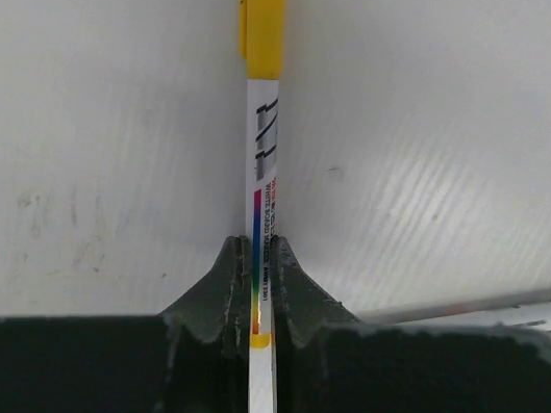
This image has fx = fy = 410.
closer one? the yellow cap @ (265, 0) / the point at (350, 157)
That's the yellow cap @ (265, 0).
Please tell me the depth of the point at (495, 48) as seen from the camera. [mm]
The depth is 125 millimetres.
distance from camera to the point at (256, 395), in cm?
17.0 centimetres.
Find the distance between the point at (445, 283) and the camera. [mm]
About 151 millimetres.
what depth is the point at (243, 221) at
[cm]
The point at (243, 221) sits about 14.7 centimetres away.
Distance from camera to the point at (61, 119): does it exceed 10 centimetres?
Yes
